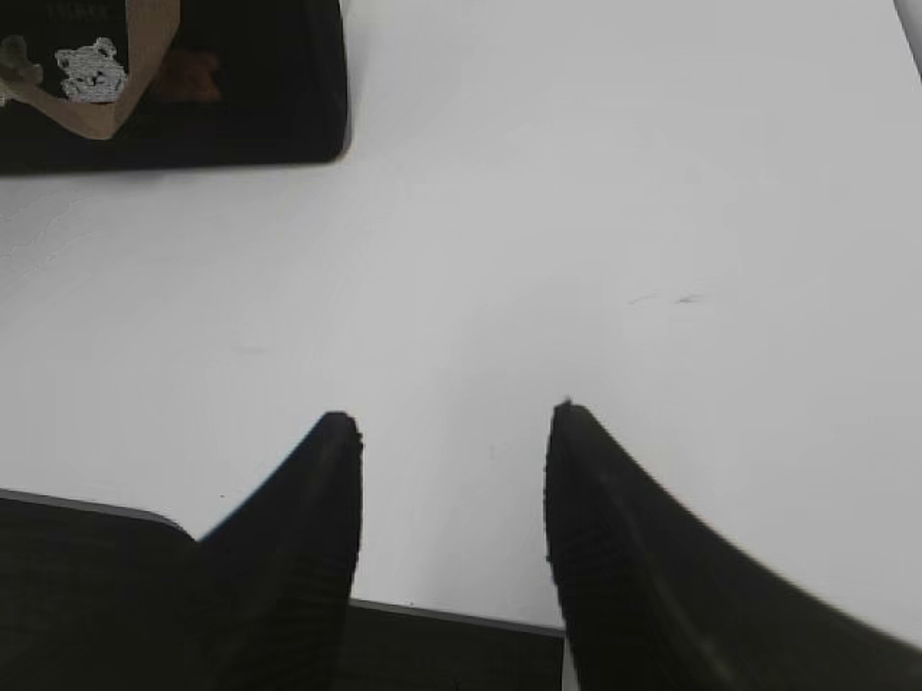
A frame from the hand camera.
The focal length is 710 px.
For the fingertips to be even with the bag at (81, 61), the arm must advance 31 cm.
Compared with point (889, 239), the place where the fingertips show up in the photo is lower.
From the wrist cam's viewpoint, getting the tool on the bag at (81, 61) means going up.
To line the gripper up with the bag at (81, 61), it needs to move 19 cm left.
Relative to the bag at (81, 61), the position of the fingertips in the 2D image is lower.
